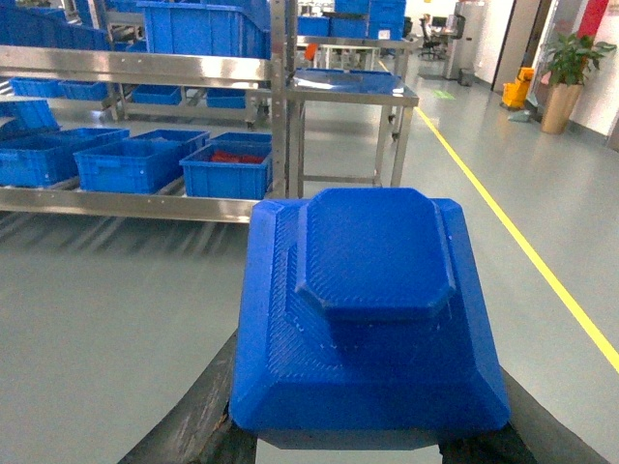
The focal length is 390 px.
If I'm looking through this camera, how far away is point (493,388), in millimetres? Roughly 65 millimetres.
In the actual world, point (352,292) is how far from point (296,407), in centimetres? Roughly 2 centimetres.
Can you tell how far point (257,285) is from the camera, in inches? Roughly 3 inches.
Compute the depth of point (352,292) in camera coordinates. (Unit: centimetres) Roughly 6 centimetres.
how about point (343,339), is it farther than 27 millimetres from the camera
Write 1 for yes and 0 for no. 1
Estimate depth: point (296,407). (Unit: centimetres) Roughly 6 centimetres.
